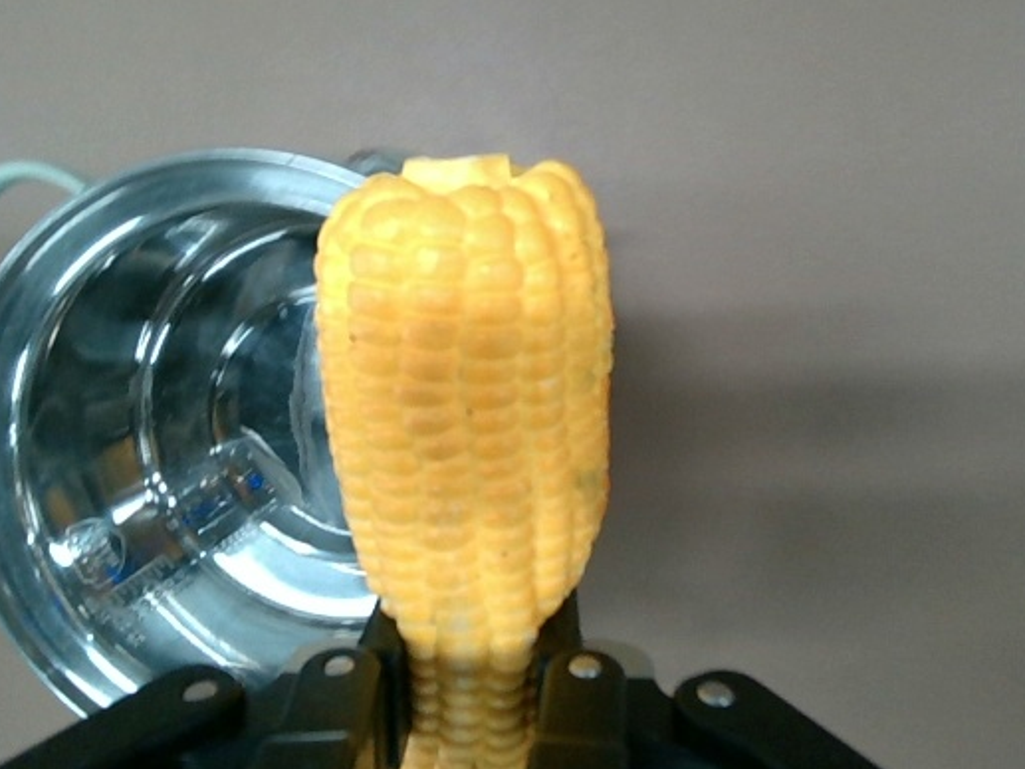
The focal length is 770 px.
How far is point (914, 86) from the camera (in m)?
0.351
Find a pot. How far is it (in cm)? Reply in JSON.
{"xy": [145, 486], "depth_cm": 34.2}
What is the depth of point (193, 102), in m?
0.399
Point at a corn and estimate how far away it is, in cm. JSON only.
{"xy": [462, 304], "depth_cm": 11.3}
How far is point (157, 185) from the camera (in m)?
0.266
